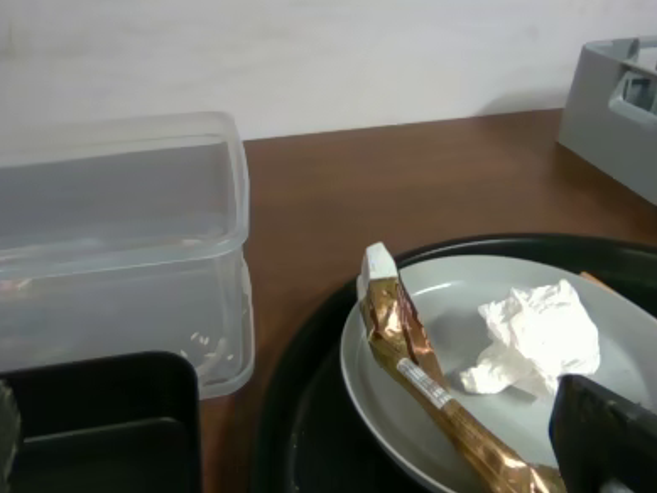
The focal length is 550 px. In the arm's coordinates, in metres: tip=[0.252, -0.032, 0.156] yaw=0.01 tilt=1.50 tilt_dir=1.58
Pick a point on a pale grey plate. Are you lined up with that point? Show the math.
Pale grey plate: pixel (651, 365)
Going straight down, the gripper lands: below the image
Gap right in the image: about 0.199 m
Gap up in the image: about 0.157 m
Image right, in the arm's axes = (cos(yaw), sin(yaw)) = (cos(0.01), sin(0.01)) = (1.000, 0.010)
Image up, in the arm's axes = (-sin(yaw), cos(yaw)) = (-0.010, 1.000)
Move = gap right * image right + gap up * image up = 0.199 * (1.000, 0.010) + 0.157 * (-0.010, 1.000) = (0.197, 0.159) m
Target = tip + move = (0.252, -0.032) + (0.197, 0.159) = (0.449, 0.127) m
Length of the move = sqrt(0.197^2 + 0.159^2) = 0.253 m
Lined up (within 0.02 m)? 0.253 >= 0.02, so no
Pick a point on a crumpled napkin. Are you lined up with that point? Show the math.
Crumpled napkin: pixel (529, 336)
Going straight down, the gripper lands: below the image
Gap right in the image: about 0.124 m
Gap up in the image: about 0.154 m
Image right, in the arm's axes = (cos(yaw), sin(yaw)) = (cos(0.01), sin(0.01)) = (1.000, 0.010)
Image up, in the arm's axes = (-sin(yaw), cos(yaw)) = (-0.010, 1.000)
Move = gap right * image right + gap up * image up = 0.124 * (1.000, 0.010) + 0.154 * (-0.010, 1.000) = (0.122, 0.155) m
Target = tip + move = (0.252, -0.032) + (0.122, 0.155) = (0.374, 0.123) m
Length of the move = sqrt(0.122^2 + 0.155^2) = 0.197 m
Lined up (within 0.02 m)? 0.197 >= 0.02, so no
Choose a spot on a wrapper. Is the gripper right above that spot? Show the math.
Wrapper: pixel (414, 363)
Going straight down, the gripper lands: below the image
Gap right in the image: about 0.060 m
Gap up in the image: about 0.144 m
Image right, in the arm's axes = (cos(yaw), sin(yaw)) = (cos(0.01), sin(0.01)) = (1.000, 0.010)
Image up, in the arm's axes = (-sin(yaw), cos(yaw)) = (-0.010, 1.000)
Move = gap right * image right + gap up * image up = 0.060 * (1.000, 0.010) + 0.144 * (-0.010, 1.000) = (0.059, 0.145) m
Target = tip + move = (0.252, -0.032) + (0.059, 0.145) = (0.311, 0.113) m
Length of the move = sqrt(0.059^2 + 0.145^2) = 0.157 m
Lined up (within 0.02 m)? 0.157 >= 0.02, so no
